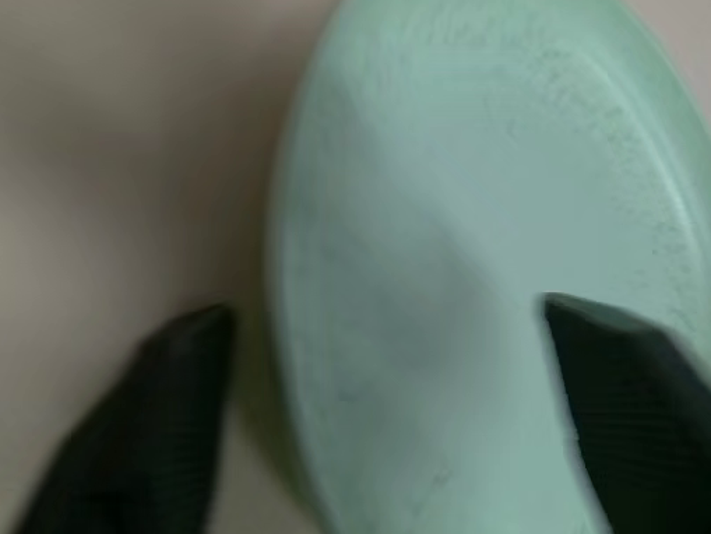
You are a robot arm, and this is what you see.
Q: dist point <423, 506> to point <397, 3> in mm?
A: around 119 millimetres
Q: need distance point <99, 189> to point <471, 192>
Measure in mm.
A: around 93 millimetres
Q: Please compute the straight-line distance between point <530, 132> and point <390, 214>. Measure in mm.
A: around 69 millimetres
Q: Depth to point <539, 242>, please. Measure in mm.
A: around 164 millimetres
